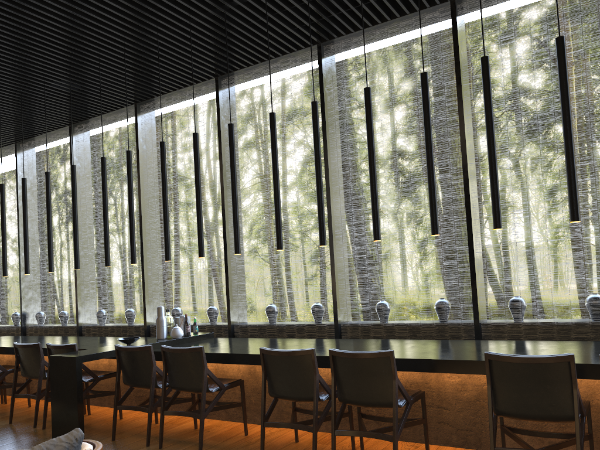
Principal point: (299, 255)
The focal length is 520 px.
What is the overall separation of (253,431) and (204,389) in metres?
0.76

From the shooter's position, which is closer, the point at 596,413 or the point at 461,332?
the point at 596,413

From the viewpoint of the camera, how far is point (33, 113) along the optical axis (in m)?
7.54

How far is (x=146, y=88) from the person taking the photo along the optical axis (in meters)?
6.83

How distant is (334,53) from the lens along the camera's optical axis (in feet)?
19.1

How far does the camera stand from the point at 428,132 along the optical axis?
156 inches

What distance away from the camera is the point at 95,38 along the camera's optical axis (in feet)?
17.8

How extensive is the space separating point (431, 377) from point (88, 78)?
5398 mm

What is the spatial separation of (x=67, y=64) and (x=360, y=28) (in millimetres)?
3367

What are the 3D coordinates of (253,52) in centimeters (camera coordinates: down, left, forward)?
(-233, 53, 594)

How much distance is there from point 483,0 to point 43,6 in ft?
13.5

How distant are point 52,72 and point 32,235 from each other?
11.4ft

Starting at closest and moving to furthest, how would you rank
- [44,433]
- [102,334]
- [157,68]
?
[44,433] < [157,68] < [102,334]

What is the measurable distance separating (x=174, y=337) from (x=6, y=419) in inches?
79.2

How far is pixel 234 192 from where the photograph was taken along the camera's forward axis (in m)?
4.95

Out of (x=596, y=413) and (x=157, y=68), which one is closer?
(x=596, y=413)

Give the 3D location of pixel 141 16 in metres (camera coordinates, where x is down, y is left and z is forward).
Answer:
(-2.32, 1.54, 5.04)

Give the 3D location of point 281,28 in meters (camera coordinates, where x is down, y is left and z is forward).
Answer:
(-2.40, 0.20, 5.48)

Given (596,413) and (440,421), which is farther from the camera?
(440,421)

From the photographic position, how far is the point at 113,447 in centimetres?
431

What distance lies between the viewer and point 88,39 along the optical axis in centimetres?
549

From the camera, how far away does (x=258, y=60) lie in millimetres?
6165

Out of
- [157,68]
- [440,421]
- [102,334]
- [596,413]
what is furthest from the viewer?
[102,334]
